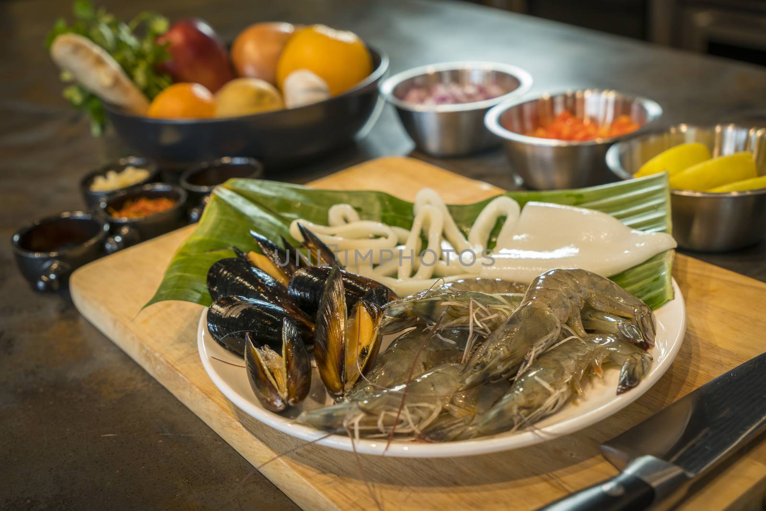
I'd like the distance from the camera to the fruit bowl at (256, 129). Approx. 90.4 cm
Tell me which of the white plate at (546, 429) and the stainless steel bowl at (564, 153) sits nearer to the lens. The white plate
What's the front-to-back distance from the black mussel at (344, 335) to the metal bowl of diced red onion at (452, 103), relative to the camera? Approx. 35.9 cm
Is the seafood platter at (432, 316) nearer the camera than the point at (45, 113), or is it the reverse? The seafood platter at (432, 316)
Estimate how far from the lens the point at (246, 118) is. Approx. 89.6 cm
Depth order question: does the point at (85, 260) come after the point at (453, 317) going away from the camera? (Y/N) Y
